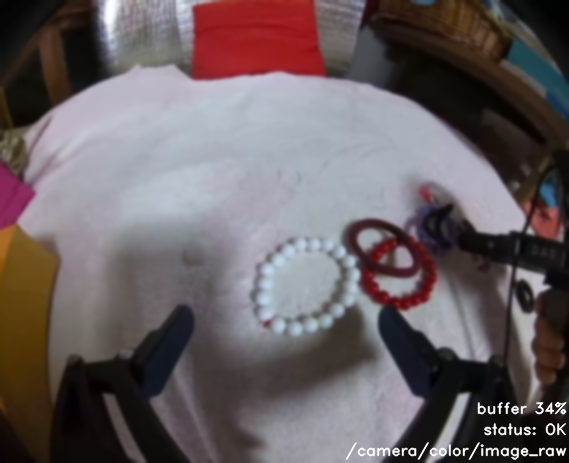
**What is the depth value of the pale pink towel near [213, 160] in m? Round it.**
0.19 m from the camera.

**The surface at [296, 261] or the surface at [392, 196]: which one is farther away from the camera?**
The surface at [392, 196], it's more distant.

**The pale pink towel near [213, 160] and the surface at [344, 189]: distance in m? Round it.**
My estimate is 0.13 m.

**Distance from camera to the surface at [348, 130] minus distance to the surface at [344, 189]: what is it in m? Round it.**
by 0.07 m

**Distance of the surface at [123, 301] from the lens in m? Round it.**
0.12 m.

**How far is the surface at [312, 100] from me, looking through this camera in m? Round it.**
0.30 m from the camera.

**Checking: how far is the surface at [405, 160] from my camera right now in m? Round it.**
It's 0.23 m away.

